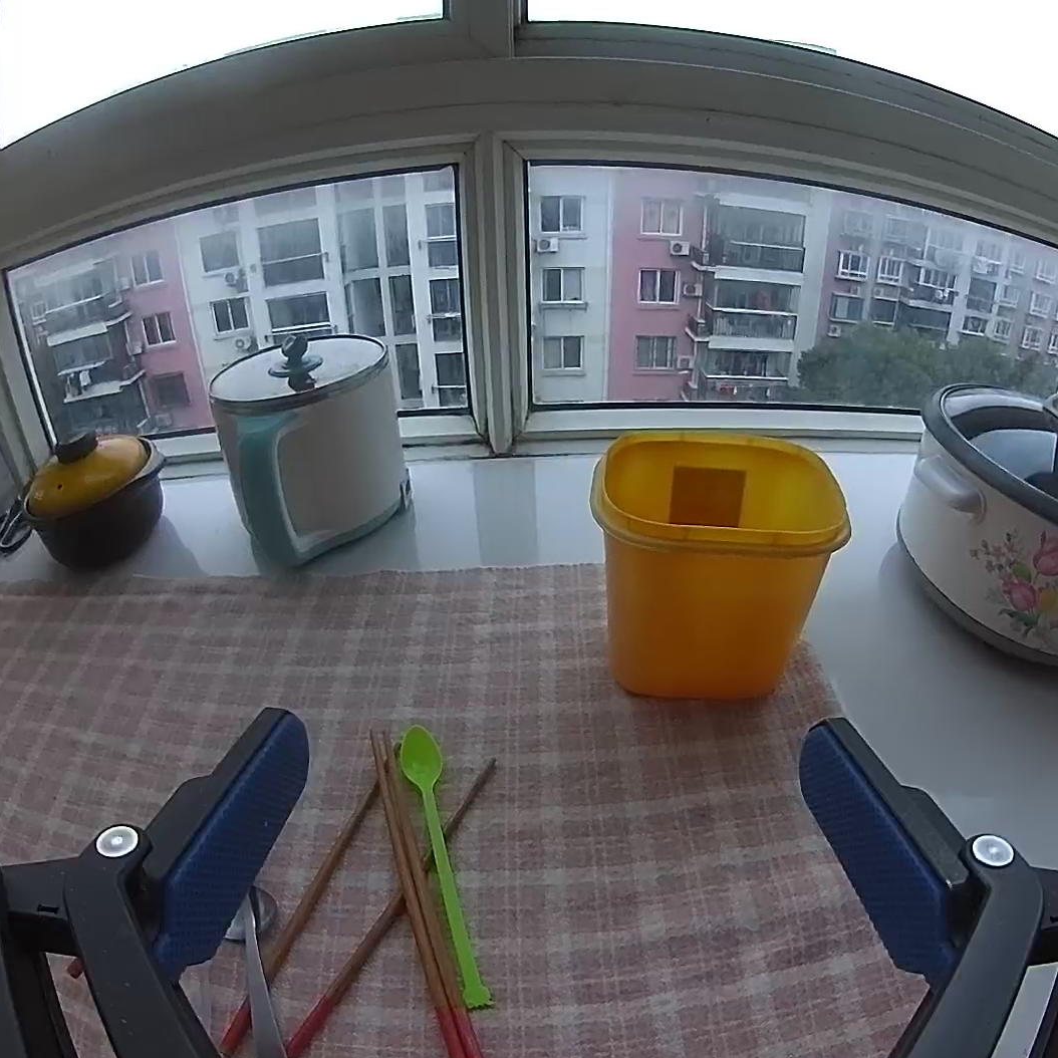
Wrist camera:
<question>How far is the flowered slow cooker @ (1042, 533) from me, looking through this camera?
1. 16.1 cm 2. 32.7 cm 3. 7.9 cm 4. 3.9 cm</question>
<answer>2</answer>
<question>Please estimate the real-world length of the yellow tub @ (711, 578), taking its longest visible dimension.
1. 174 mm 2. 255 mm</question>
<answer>1</answer>
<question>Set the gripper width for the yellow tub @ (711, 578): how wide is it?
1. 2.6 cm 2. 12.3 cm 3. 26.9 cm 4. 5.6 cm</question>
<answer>2</answer>
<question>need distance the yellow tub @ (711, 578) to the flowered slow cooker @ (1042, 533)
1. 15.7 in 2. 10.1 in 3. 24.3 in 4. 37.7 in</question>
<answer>2</answer>
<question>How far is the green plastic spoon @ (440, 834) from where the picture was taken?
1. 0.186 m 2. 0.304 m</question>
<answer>2</answer>
